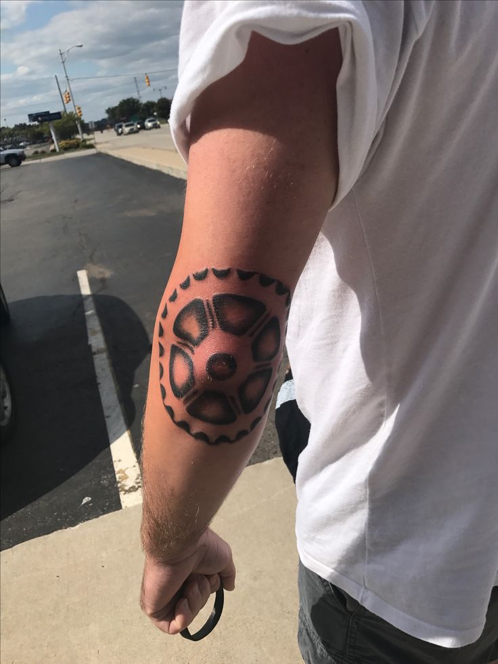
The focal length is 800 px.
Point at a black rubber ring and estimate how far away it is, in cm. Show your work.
Location: (210, 619)
Edge pixels: (192, 640), (222, 587)
Size in the image = sqrt((222 - 192)^2 + (640 - 587)^2) = 61 px
Actual size ≈ 5.5 cm
Depth = focal length * actual size / size in the image = 800 * 5.5 / 61 = 72.1 cm
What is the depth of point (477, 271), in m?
0.503
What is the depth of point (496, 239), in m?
0.497
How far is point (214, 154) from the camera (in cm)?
44.7
